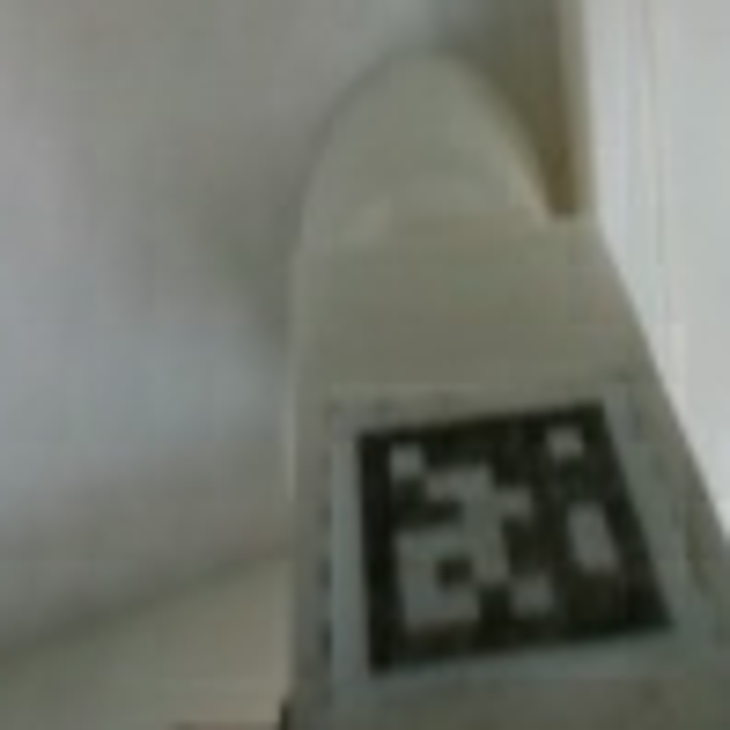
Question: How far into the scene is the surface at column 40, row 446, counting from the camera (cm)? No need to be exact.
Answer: 15 centimeters or so.

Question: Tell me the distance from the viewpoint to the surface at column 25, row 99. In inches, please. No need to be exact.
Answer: Close to 6 inches.

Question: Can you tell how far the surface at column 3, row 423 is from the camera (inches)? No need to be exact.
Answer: About 6 inches.

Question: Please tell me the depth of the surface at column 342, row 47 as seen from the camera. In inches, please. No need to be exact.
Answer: Roughly 6 inches from the viewpoint.

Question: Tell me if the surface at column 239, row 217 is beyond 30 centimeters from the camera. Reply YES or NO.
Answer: NO

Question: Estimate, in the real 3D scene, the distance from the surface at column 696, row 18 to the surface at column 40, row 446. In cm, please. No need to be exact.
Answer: Roughly 9 centimeters.

